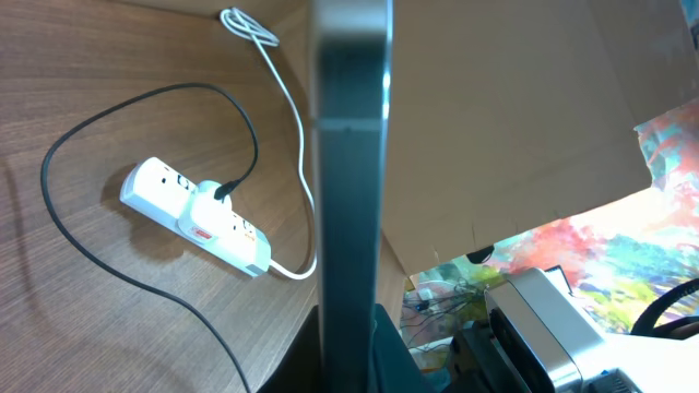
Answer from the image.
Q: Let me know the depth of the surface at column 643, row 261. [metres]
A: Looks like 2.289 m.
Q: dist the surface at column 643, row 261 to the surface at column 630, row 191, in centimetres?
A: They're about 194.2 cm apart.
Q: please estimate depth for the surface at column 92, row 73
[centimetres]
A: Somewhere near 39.5 cm.
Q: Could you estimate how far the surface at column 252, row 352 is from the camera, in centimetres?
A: Maybe 43.5 cm.
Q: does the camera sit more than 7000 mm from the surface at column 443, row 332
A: No
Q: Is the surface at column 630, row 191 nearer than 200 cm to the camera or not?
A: Yes
